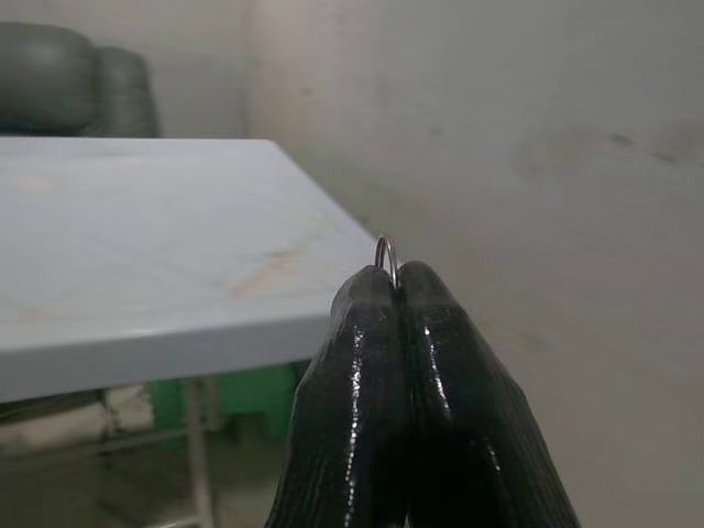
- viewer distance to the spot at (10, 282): 36 cm
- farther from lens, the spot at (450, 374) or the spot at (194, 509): The spot at (194, 509)
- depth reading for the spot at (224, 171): 80 cm
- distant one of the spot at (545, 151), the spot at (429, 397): The spot at (545, 151)
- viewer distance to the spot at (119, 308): 33 cm
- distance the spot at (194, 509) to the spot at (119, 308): 75 cm
